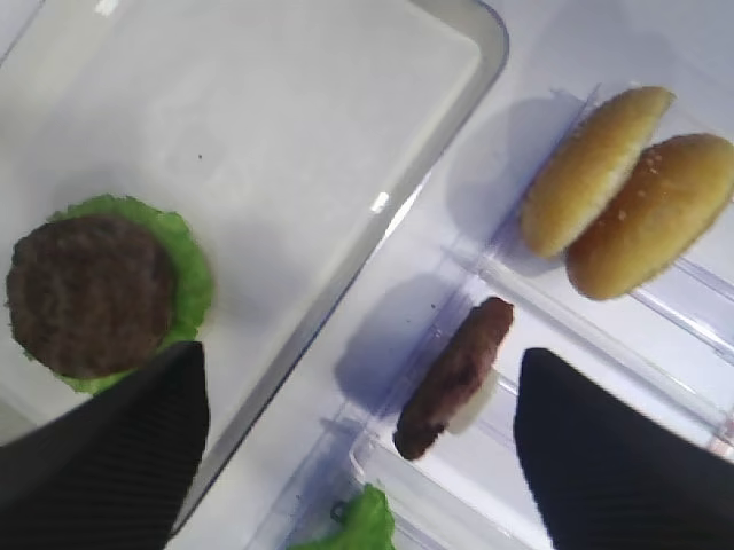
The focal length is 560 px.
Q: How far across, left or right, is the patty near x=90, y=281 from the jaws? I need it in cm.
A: left by 15.1 cm
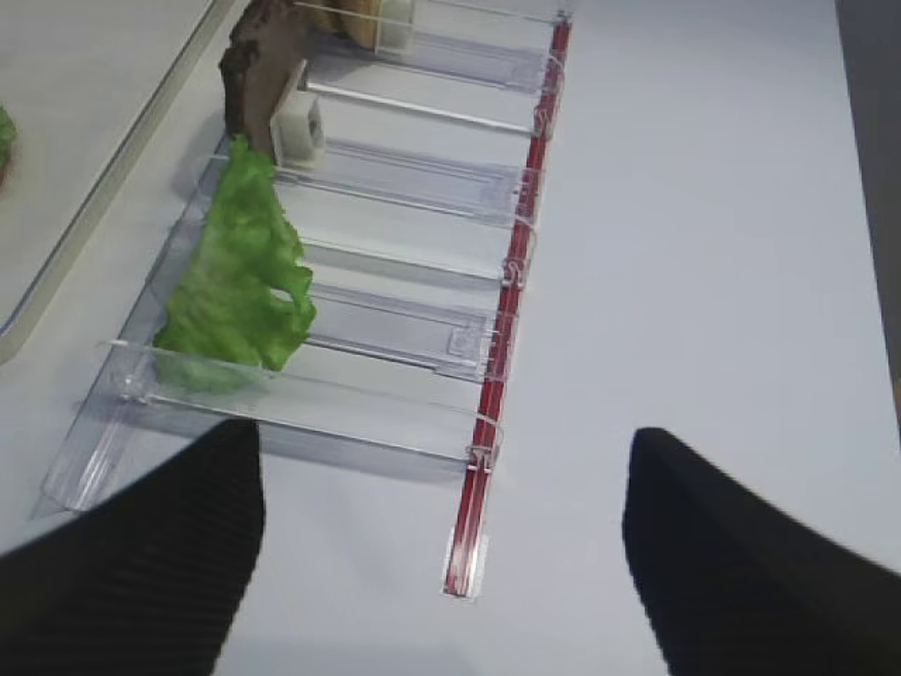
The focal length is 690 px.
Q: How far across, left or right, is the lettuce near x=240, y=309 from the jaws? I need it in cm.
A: left by 9.2 cm
